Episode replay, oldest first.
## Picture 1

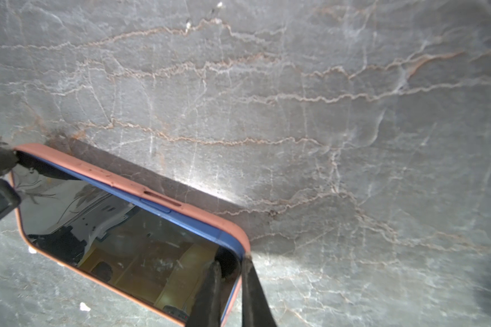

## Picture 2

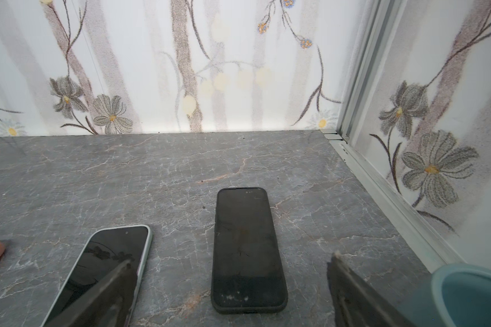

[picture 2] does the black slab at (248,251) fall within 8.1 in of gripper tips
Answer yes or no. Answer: Yes.
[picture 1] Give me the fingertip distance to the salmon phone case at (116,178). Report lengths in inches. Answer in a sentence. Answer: From the end effector fingertips to the salmon phone case at (116,178) it is 3.0 in.
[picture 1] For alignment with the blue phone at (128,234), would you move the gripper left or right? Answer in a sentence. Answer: To bring the tool in line with the blue phone at (128,234), nudge it left.
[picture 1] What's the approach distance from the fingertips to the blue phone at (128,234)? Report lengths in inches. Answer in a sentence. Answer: The remaining forward travel before the fingers are even with the blue phone at (128,234) is 1.0 in.
